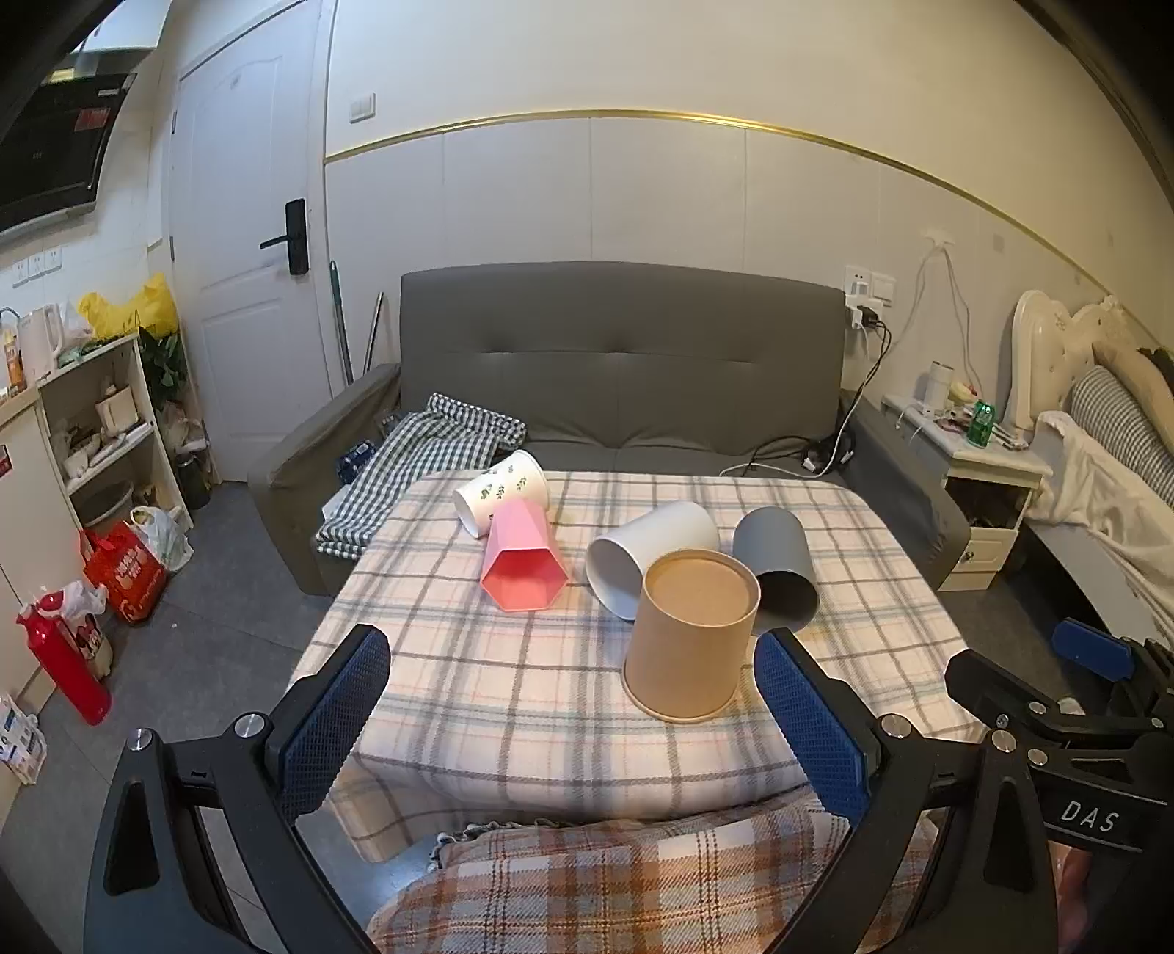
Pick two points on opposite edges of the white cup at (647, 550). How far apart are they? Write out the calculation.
Physical size ≈ 11.6 cm
Edges: (596, 594), (700, 507)
Size in the image = √((700 − 596)² + (594 − 507)²) = 136 px
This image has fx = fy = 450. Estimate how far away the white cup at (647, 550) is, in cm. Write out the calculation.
Depth = focal length × physical size ÷ size in the image = 450 × 11.6 ÷ 136 = 38.4 cm
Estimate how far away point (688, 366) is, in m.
1.026
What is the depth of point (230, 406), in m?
1.415
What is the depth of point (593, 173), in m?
0.919
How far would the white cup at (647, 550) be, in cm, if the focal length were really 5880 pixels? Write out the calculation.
Depth = focal length × physical size ÷ size in the image = 5880 × 11.6 ÷ 136 = 501.5 cm
